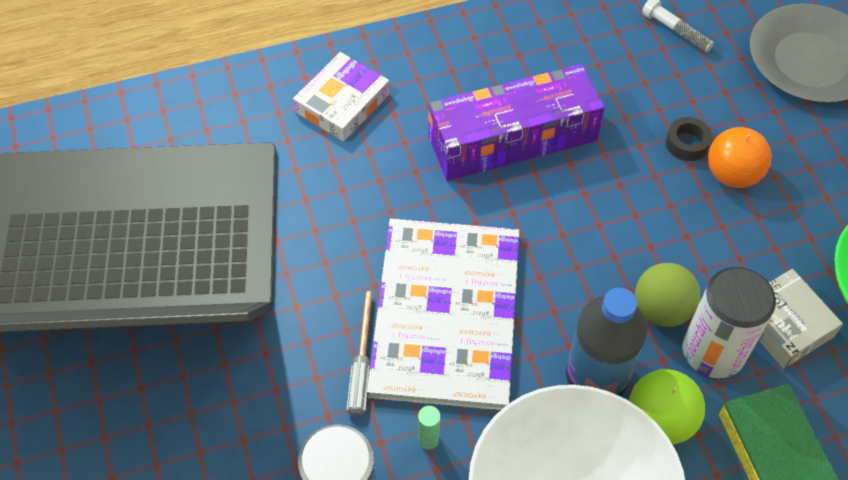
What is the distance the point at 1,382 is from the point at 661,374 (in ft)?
2.190

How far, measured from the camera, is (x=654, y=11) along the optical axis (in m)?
1.393

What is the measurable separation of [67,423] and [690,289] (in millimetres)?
644

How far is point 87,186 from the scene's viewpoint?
49.47 inches

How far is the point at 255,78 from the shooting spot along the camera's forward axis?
4.448 feet

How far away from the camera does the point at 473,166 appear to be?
1268 millimetres

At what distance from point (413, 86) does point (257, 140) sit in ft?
0.657

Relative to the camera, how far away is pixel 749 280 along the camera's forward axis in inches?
42.04

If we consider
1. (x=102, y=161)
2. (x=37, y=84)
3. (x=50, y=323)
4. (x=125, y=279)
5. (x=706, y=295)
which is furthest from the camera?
(x=37, y=84)

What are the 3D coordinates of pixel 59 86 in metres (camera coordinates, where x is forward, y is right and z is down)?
(2.324, -0.761, -0.321)

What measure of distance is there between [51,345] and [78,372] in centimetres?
4.5

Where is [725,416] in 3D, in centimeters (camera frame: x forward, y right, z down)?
(110.7, 30.0, 17.6)

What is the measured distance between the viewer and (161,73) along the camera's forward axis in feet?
4.461

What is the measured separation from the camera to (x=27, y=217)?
1233mm

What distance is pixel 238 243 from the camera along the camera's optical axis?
1216 millimetres

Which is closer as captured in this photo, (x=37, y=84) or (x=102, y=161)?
(x=102, y=161)

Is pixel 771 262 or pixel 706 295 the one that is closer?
pixel 706 295
